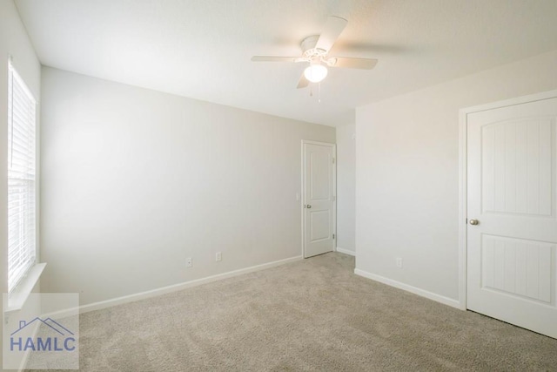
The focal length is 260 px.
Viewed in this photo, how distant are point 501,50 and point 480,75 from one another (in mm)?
455

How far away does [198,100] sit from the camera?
3363 mm

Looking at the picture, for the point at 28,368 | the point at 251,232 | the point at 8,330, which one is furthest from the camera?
the point at 251,232

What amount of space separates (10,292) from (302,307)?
2310 mm

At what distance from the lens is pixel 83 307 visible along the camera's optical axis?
2.64 m

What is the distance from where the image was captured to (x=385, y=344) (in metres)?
2.12

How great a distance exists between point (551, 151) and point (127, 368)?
3.69 metres

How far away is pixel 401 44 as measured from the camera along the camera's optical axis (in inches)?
80.9

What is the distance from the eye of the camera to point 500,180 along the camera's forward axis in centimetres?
246

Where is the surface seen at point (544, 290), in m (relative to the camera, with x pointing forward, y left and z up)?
(2.23, -2.24, -0.88)

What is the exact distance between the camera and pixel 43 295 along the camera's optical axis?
2.47 meters

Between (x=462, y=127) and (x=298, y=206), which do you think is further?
(x=298, y=206)

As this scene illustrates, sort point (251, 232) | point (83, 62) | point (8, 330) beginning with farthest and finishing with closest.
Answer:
point (251, 232)
point (83, 62)
point (8, 330)

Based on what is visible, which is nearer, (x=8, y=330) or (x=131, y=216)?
(x=8, y=330)

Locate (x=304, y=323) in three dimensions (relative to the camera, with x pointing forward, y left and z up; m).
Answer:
(2.44, -0.24, -1.27)

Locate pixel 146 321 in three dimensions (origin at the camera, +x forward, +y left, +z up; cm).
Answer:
(249, 124, -128)

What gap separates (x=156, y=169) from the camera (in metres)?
3.05

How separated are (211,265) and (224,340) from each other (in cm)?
139

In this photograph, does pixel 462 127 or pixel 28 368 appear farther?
pixel 462 127

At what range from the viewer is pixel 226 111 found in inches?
142

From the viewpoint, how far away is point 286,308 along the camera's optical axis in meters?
2.73

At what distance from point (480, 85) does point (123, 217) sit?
388 centimetres

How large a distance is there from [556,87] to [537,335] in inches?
81.2
